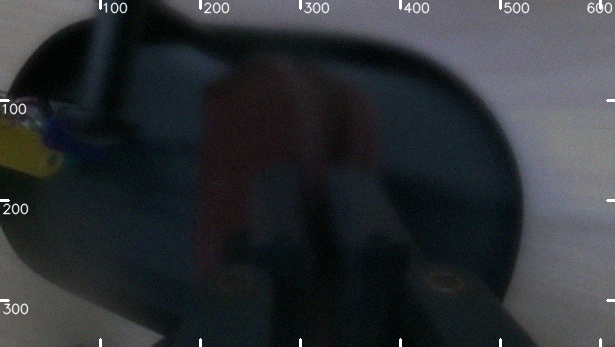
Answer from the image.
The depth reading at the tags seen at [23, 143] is 9.0 inches.
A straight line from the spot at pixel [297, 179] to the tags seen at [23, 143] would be 7.2 inches long.
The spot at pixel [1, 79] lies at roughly 13.2 inches from the camera.
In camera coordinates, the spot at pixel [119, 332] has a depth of 10.7 inches.
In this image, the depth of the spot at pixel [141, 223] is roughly 10.7 inches.
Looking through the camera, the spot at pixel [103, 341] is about 10.8 inches away.
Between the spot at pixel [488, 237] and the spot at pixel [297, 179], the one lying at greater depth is the spot at pixel [488, 237].
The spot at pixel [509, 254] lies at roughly 8.0 inches from the camera.
